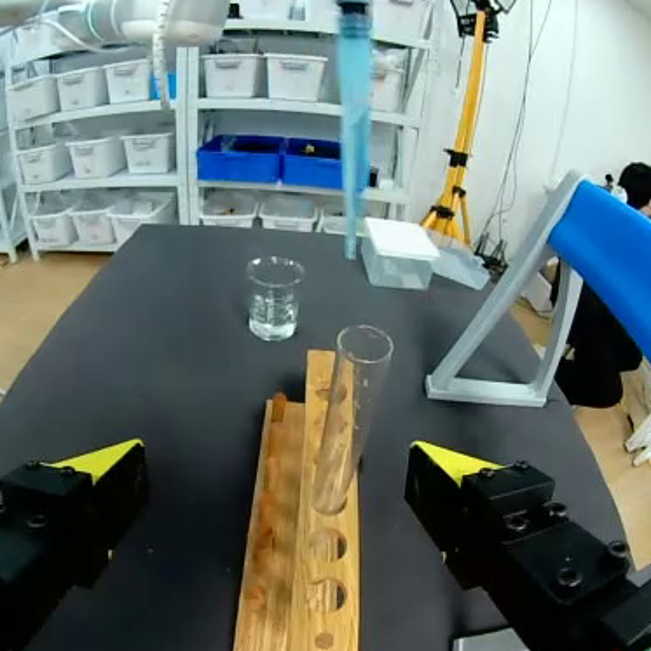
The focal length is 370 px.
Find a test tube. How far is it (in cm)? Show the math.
Location: (339, 437)
Edges: (326, 416), (371, 424)
Size in the image = sqrt((371 - 326)^2 + (424 - 416)^2) = 46 px
Physical size ≈ 1.9 cm
Distance from the camera = focal length * physical size / size in the image = 370 * 1.9 / 46 = 15.3 cm
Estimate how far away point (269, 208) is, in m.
2.065
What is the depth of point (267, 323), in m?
0.431
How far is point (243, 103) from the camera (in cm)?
155.9
